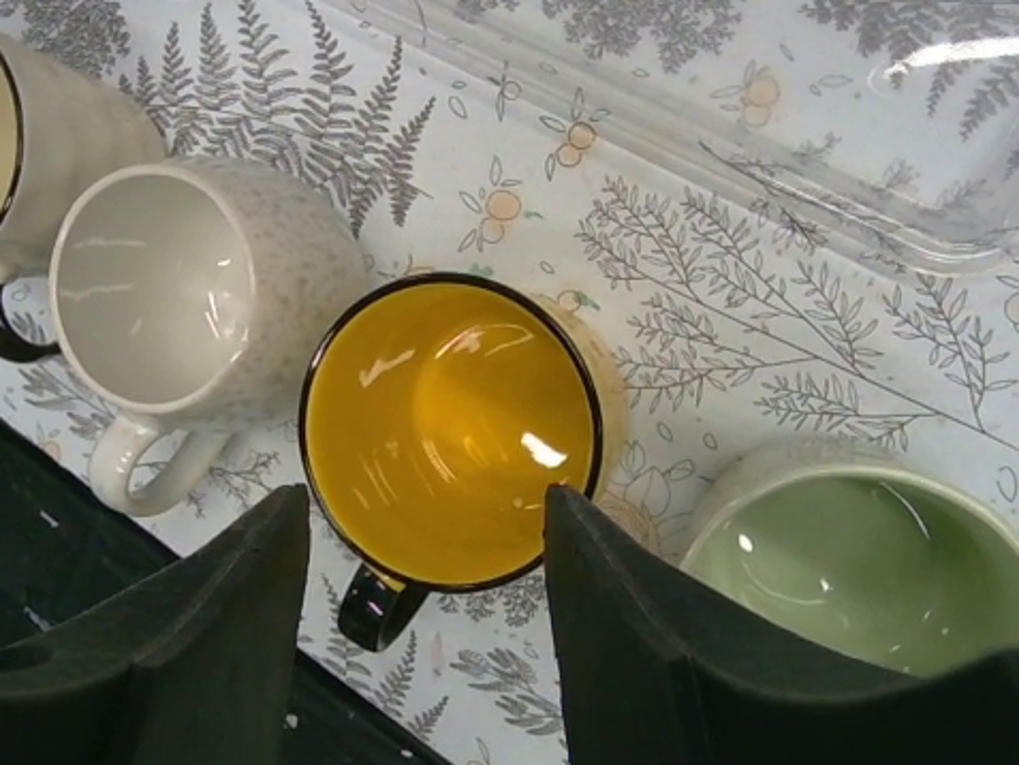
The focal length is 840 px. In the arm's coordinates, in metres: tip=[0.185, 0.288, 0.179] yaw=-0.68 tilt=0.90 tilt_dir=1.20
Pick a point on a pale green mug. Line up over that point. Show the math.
Pale green mug: at (832, 539)
Going straight down, the gripper lands at: (587, 436)
Gap right in the picture ≈ 0.080 m
Gap up in the picture ≈ -0.032 m
Picture right, in the arm's axes = (cos(yaw), sin(yaw)) = (cos(-0.68), sin(-0.68)) = (0.778, -0.629)
Picture up, in the arm's axes = (-sin(yaw), cos(yaw)) = (0.629, 0.778)
Move = gap right · picture right + gap up · picture up = 0.080 · (0.778, -0.629) + (-0.032) · (0.629, 0.778) = (0.042, -0.075) m
Goal = tip + move = (0.185, 0.288) + (0.042, -0.075) = (0.227, 0.213) m
Length of the move = √(0.042² + (-0.075)²) = 0.086 m
Lined up before the move (within 0.02 m)? 0.086 ≥ 0.02, so no
